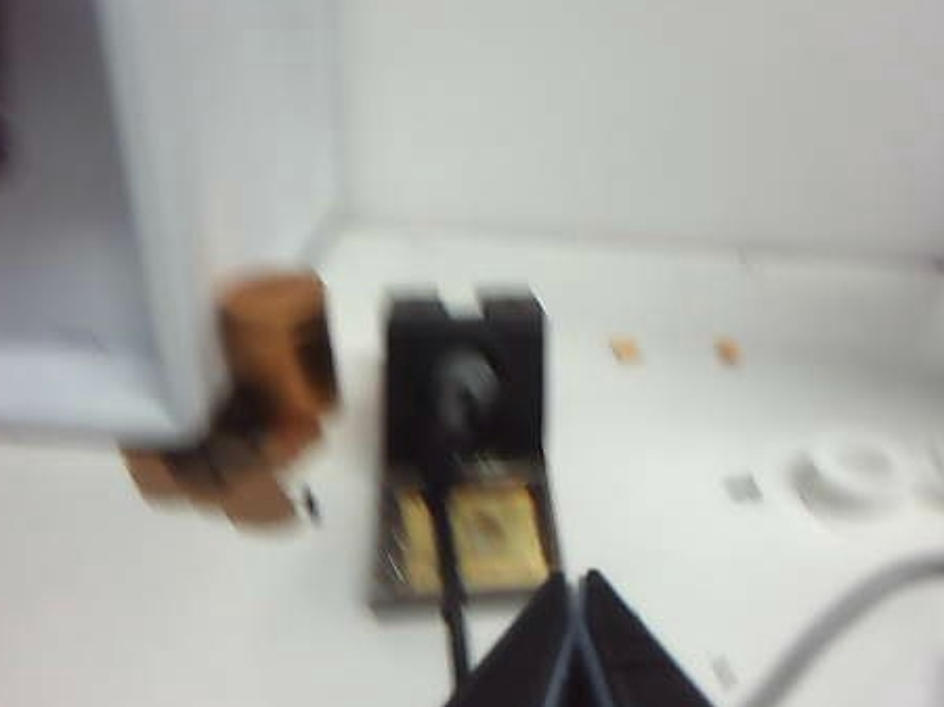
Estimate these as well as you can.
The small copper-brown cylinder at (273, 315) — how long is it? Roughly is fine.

64 mm

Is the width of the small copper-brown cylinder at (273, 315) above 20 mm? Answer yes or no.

Yes

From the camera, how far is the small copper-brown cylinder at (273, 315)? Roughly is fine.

408 mm

